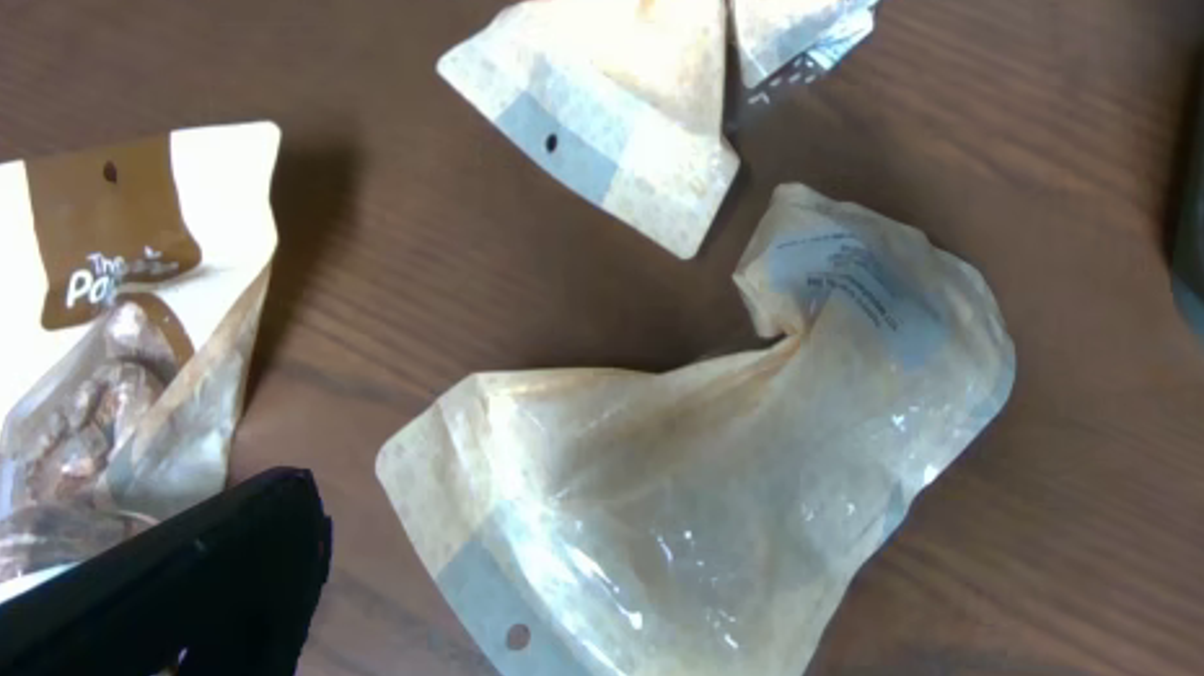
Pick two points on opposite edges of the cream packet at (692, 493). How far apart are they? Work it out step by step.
Physical size ≈ 21.1 cm
Edges: (469, 629), (996, 309)
Size in the image = √((996 − 469)² + (629 − 309)²) = 617 px
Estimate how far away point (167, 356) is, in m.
0.272
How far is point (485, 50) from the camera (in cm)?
37.6
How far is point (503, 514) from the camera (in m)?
0.268
